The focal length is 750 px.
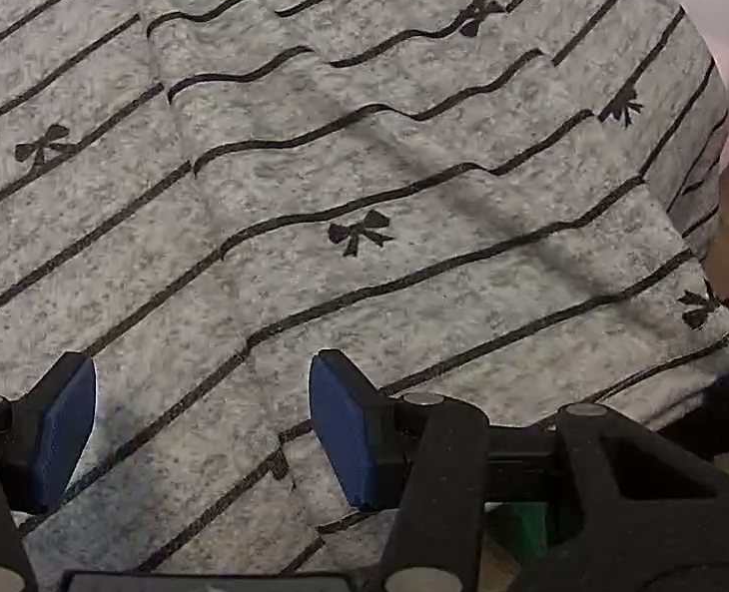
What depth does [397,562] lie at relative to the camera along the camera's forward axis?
0.233ft

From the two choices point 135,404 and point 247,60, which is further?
point 247,60

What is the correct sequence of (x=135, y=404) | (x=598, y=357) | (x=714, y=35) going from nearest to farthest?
(x=135, y=404) → (x=598, y=357) → (x=714, y=35)

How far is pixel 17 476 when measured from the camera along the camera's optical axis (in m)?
0.086

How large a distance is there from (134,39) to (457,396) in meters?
0.151

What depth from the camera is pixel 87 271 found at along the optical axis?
0.644ft

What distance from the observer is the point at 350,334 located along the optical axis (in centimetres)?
20.8

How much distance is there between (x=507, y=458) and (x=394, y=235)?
0.425ft

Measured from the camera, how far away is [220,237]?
210 millimetres

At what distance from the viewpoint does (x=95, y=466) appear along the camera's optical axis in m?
0.179

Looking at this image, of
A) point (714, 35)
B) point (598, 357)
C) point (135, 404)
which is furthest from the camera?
point (714, 35)

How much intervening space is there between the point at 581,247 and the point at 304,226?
0.088 metres

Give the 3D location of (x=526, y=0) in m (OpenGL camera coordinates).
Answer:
(0.067, 0.112, -0.274)

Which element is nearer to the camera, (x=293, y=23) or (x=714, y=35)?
(x=293, y=23)

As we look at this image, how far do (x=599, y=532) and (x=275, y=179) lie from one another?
0.165 m

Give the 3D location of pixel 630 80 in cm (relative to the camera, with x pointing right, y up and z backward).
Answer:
(10.7, 8.0, -27.4)

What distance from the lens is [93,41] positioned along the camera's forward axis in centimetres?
22.2

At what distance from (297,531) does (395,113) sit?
130mm

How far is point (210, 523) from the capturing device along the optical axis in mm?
182

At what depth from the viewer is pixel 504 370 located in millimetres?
214

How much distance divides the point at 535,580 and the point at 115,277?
159 mm

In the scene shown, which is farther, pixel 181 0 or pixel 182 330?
pixel 181 0

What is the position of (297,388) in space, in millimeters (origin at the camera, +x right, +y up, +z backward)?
(-17, -25, -199)
